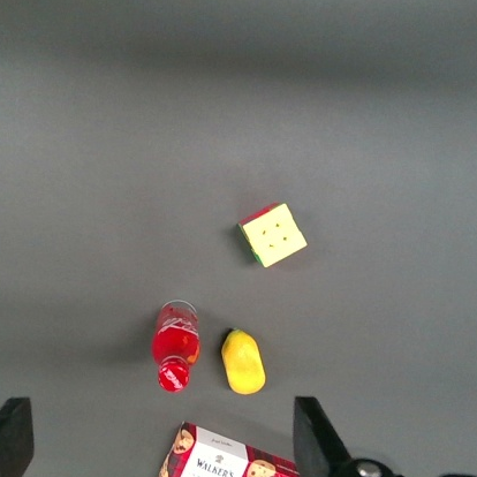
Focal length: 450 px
If the gripper moves left in the camera's view, relative to the colourful cube seen at (271,232) is it heading away from it or toward it?
Answer: away from it
If something is placed just left of the colourful cube seen at (271,232) in the picture, is it on the side of the colourful cube seen at (271,232) that faces the bottle seen at (176,345)?
Answer: yes
If the photo were rotated 90 degrees clockwise, which would be further left: the colourful cube seen at (271,232) or the red cap seen at (174,370)?
Answer: the red cap
